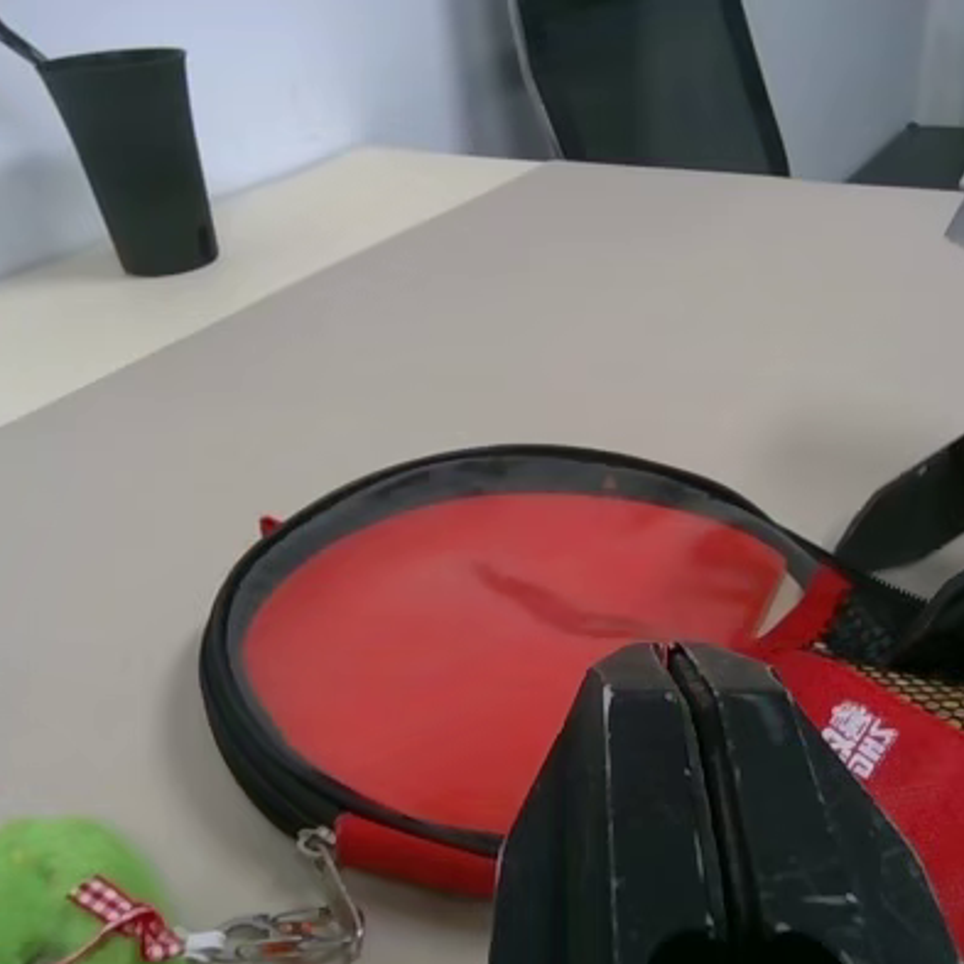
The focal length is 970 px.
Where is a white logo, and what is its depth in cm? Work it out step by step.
Position in the image: (857, 734)
Opposite edges: (829, 720), (881, 756)
Size in the image = sqrt((881 - 829)**2 + (756 - 720)**2) = 63 px
Actual size ~ 1.4 cm
Distance from the camera = focal length * actual size / size in the image = 970 * 1.4 / 63 = 21.6 cm
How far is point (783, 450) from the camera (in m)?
0.387
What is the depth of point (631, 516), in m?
0.331
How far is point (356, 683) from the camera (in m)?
0.269
